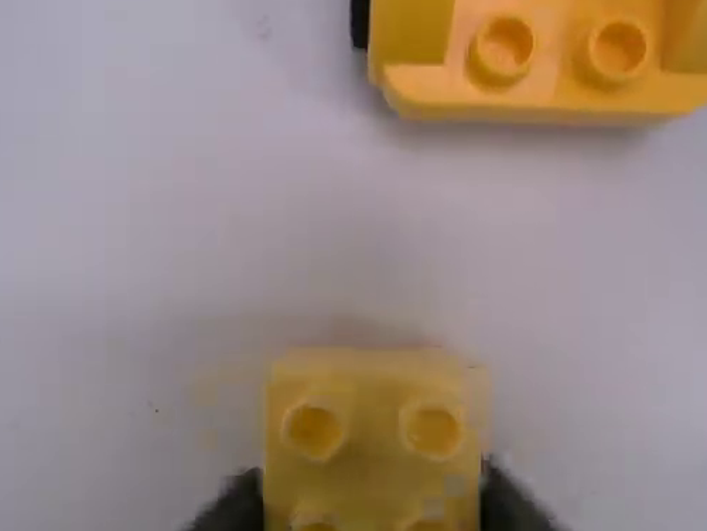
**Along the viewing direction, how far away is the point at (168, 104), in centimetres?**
10.5

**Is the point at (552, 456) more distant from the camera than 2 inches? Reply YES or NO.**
YES

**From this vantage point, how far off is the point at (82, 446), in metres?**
0.107

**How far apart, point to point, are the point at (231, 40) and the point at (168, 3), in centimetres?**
1.3

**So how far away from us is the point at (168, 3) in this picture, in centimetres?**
10.5

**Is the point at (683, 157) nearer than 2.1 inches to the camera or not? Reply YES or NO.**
NO

